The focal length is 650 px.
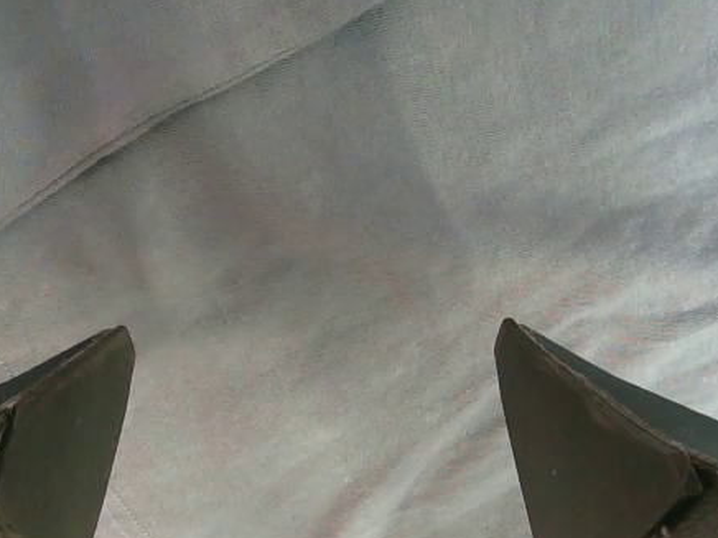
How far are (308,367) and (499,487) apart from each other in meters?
0.080

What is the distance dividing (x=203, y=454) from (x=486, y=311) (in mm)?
97

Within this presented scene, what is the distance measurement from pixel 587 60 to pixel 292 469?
5.68 inches

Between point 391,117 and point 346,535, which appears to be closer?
point 391,117

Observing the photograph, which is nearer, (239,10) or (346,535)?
(239,10)

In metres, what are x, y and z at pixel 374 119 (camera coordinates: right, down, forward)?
(0.003, -0.035, 0.152)

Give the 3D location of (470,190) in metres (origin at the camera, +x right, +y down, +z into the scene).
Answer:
(0.027, -0.020, 0.163)

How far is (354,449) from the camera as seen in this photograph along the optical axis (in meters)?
0.203

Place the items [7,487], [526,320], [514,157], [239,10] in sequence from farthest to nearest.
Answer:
[526,320] → [514,157] → [239,10] → [7,487]

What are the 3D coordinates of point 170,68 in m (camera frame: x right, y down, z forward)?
(-0.042, -0.045, 0.141)

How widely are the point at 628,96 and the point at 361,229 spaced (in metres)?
0.071

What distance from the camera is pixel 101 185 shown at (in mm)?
153

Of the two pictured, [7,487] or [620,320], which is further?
[620,320]

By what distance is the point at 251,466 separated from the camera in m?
0.202

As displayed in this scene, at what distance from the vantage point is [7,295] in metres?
0.165

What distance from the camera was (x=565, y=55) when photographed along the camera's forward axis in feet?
0.488

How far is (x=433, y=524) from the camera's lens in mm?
222

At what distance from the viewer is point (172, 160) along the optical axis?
0.498ft

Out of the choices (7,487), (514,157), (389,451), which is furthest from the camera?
(389,451)

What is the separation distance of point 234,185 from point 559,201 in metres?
0.082

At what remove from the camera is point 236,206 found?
0.159 metres

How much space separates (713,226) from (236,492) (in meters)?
0.161

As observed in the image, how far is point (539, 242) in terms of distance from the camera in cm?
17.2
